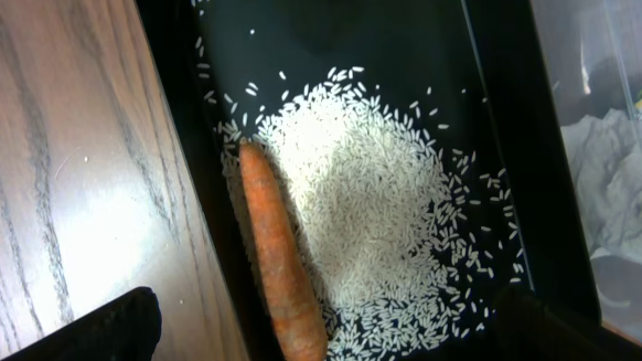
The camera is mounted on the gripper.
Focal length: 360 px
* **the surface at (190, 202) z-depth:** 204 mm
* **depth reading for the surface at (87, 293):** 200 mm
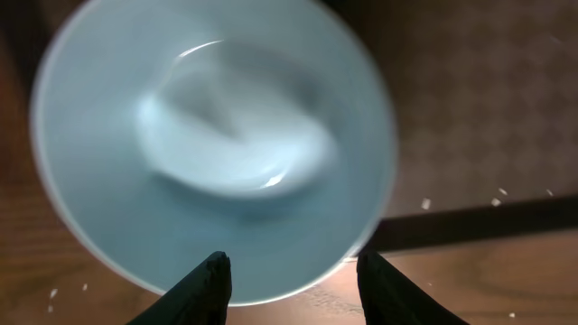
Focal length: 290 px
* **the surface at (215, 92) z-depth:** 135 mm
* **depth reading for the surface at (23, 52):** 131 mm
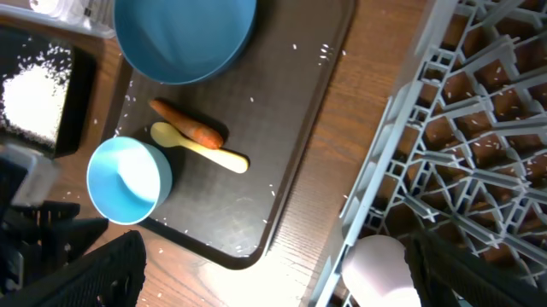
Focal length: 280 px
* **the surface at (267, 246) z-depth:** 370 mm
* **depth reading for the surface at (271, 112):** 366 mm
